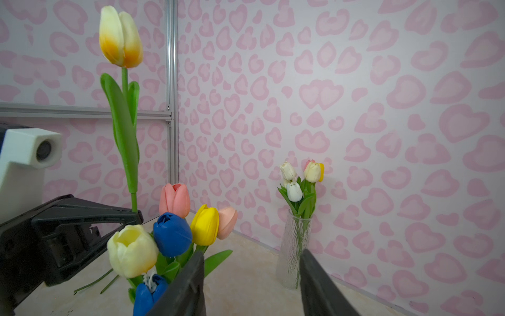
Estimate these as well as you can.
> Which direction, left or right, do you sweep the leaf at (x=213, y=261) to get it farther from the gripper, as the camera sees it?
left
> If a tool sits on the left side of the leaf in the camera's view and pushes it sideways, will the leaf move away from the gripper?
no
